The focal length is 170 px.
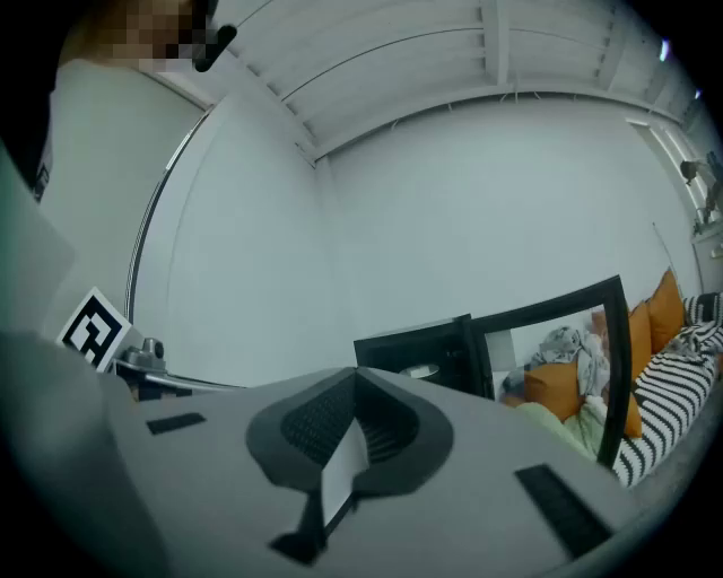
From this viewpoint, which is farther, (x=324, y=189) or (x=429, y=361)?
(x=324, y=189)

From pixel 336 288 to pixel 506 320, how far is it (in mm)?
961

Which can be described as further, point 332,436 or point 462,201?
point 462,201

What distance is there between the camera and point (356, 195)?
3.976 feet

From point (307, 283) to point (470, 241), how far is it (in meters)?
0.96

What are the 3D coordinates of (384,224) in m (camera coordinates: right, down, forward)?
(0.157, -0.420, 1.091)

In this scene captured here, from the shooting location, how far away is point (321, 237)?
1208mm

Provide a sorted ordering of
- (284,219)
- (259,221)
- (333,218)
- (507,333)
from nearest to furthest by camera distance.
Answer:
1. (507,333)
2. (259,221)
3. (284,219)
4. (333,218)

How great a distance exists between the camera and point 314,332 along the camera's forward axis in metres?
0.88

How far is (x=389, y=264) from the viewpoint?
104.1 cm

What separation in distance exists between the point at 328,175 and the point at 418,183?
31.09 inches

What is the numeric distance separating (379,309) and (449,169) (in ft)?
3.47

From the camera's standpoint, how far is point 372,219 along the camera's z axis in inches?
44.59

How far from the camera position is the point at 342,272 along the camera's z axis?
1.13 meters

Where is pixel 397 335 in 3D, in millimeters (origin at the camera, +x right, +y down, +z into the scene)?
(108, 147, 497)

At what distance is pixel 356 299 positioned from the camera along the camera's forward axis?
3.600ft

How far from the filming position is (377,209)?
3.691 feet

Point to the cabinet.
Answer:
(420,357)
